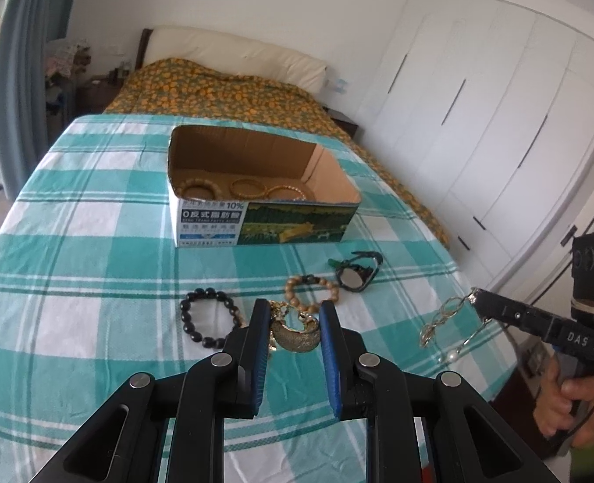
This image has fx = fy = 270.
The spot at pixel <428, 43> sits 72 in from the camera.
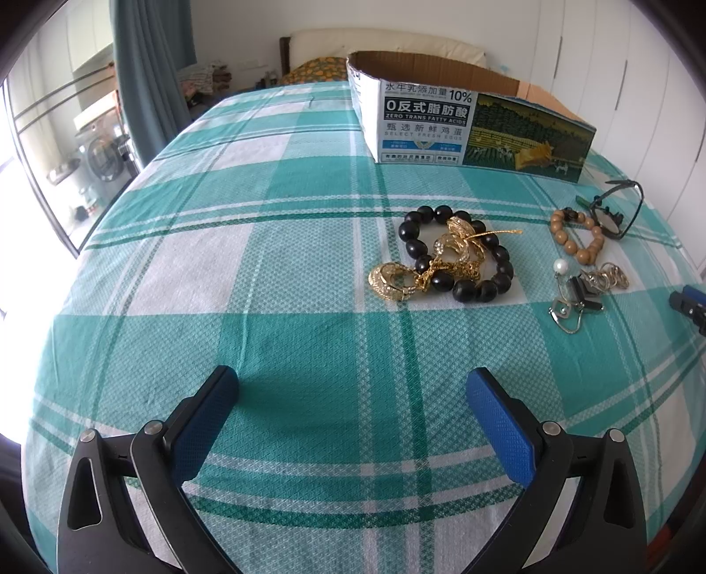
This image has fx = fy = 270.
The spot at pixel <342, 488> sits 3 in from the camera.
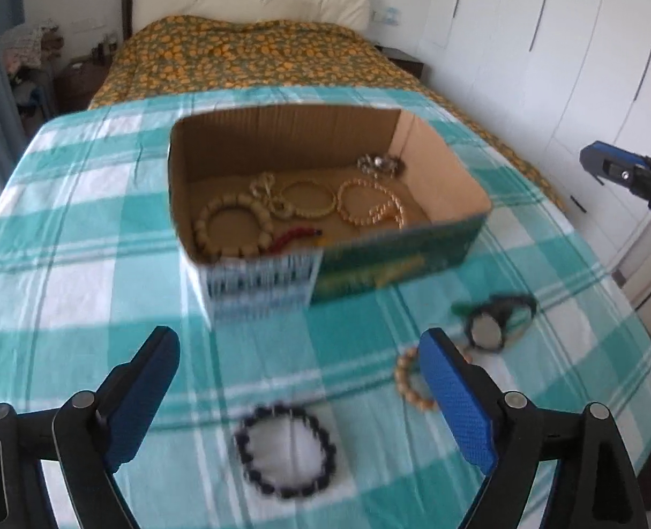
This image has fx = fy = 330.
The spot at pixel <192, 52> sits 56 in from the camera.
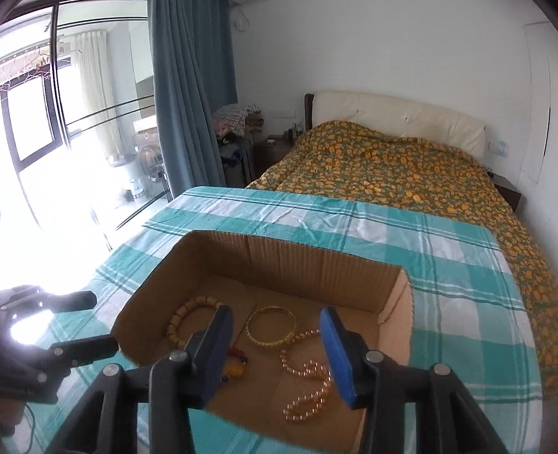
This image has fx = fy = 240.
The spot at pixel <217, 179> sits 74 in from the camera.
